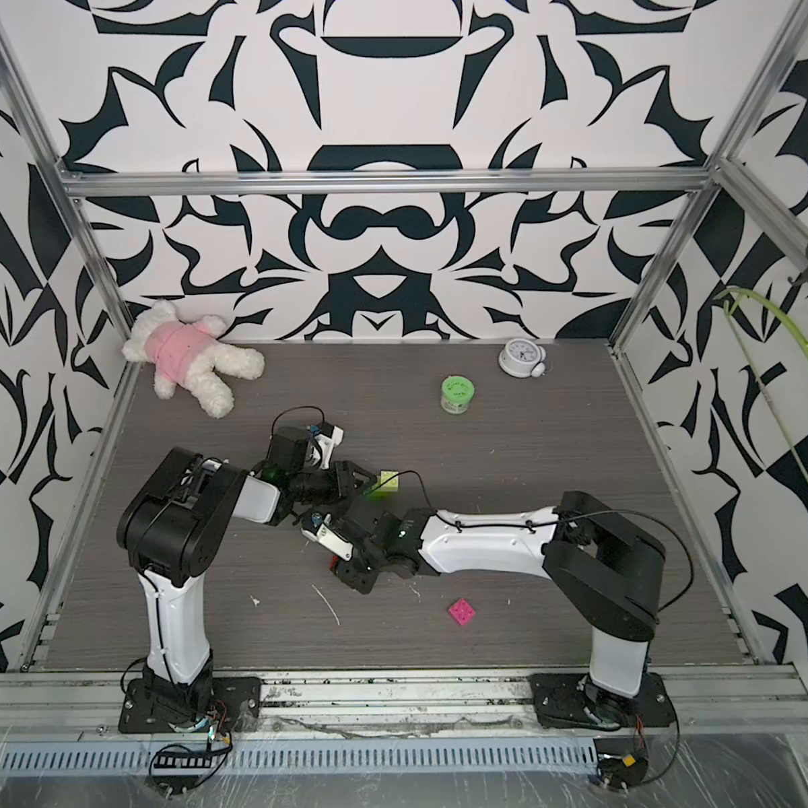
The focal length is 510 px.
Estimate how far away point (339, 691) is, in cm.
76.9
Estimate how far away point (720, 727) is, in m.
0.740
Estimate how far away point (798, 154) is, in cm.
78.5
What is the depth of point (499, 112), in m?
0.873
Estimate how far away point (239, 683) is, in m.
0.767
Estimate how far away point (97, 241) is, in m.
1.055
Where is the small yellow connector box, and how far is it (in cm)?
(618, 761), 71.8 cm
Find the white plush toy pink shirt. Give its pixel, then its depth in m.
(181, 352), 1.080 m
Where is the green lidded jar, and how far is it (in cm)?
(457, 390), 108.0 cm
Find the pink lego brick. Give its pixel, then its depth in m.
(461, 612), 0.821 m
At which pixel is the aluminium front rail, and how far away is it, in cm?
(10, 707), 76.5 cm
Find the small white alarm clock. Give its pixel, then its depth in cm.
(523, 357), 115.6 cm
